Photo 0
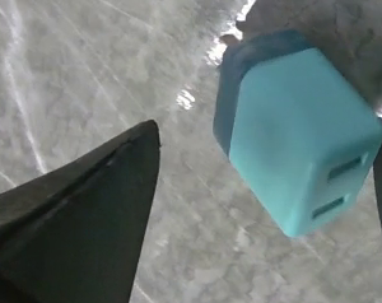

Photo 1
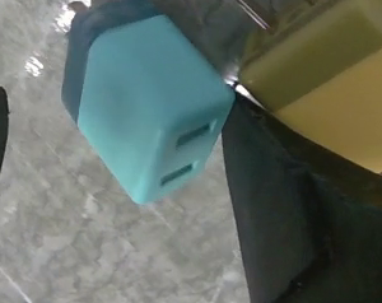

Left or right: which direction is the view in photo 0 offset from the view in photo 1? left
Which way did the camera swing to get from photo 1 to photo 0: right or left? left
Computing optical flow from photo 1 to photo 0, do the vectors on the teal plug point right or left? right
